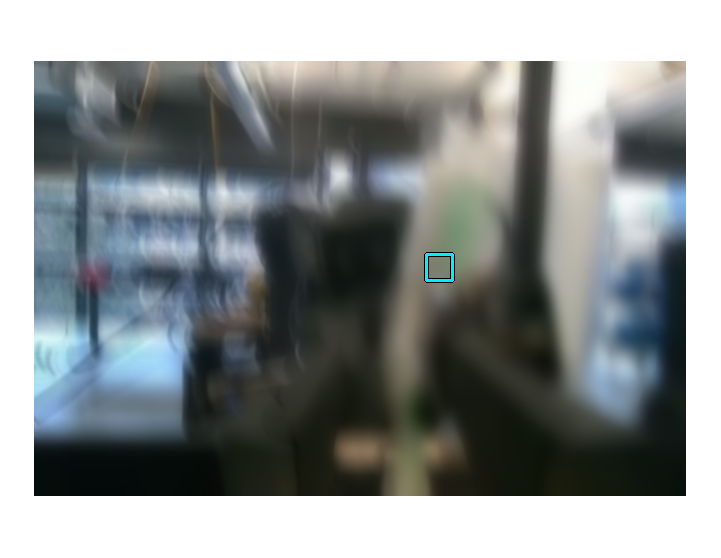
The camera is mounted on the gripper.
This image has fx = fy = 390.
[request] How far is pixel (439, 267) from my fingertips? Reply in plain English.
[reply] Roughly 27 millimetres.
